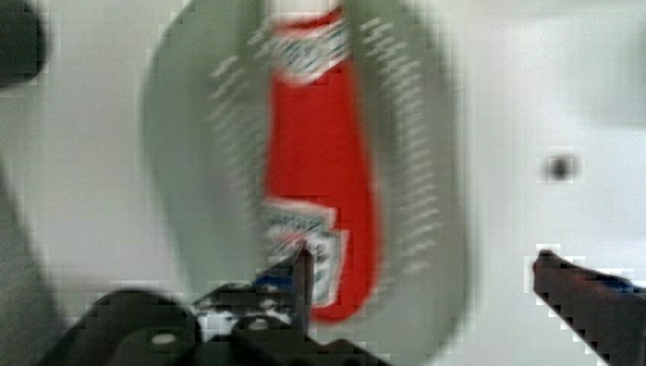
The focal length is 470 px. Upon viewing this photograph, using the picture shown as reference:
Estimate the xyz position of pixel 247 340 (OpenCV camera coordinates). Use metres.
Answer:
(-0.017, 0.034, 0.098)

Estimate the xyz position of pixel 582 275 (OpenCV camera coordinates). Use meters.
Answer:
(0.077, 0.029, 0.143)

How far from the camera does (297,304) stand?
0.384 ft

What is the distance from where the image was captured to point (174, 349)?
0.093m

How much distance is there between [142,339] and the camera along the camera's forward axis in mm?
98

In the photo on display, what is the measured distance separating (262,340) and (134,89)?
0.974 ft

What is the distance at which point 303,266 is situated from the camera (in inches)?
5.43

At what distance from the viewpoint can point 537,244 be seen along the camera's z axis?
1.124 feet

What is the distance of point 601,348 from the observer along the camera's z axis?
131mm

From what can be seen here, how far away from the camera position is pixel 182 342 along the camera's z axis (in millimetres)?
95

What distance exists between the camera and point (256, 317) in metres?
0.106

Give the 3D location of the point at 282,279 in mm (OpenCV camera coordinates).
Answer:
(-13, 28, 129)

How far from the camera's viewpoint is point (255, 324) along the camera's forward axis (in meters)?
0.103
